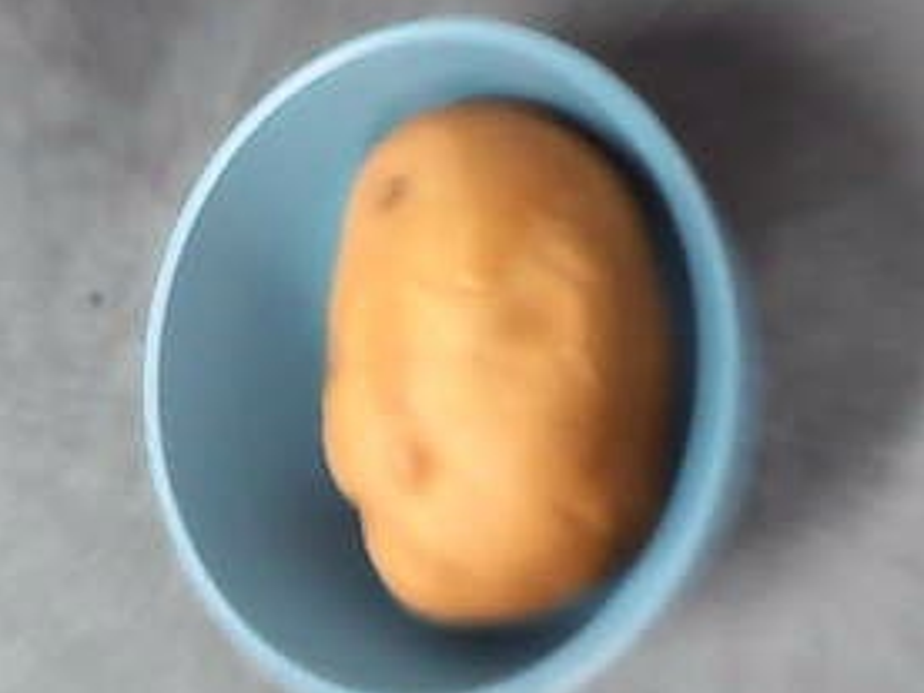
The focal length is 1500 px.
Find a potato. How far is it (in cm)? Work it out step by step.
Pixel: (503, 359)
Edges: (497, 102), (497, 624)
Apparent size = 624 - 102 = 522 px
Actual size: about 9.2 cm
Depth = focal length * actual size / apparent size = 1500 * 9.2 / 522 = 26.4 cm
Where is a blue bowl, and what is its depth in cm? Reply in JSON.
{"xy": [229, 413], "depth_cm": 29.5}
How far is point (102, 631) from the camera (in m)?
0.367
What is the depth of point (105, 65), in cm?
36.6
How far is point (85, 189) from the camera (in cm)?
36.9
